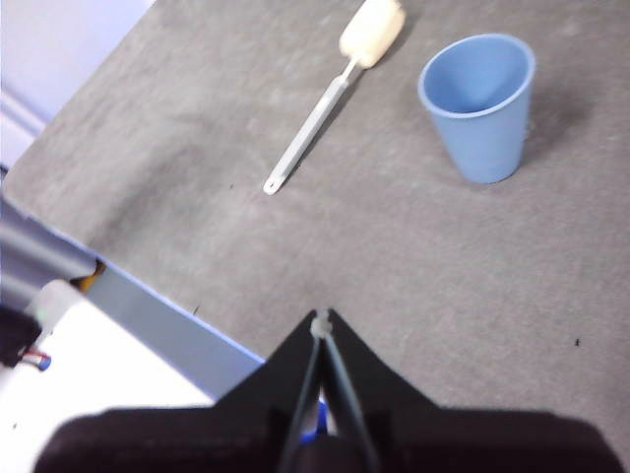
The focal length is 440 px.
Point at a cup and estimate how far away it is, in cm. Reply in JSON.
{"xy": [475, 84], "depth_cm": 36.1}
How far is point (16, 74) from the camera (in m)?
1.179
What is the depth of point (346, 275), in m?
0.416
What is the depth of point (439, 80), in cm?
35.8
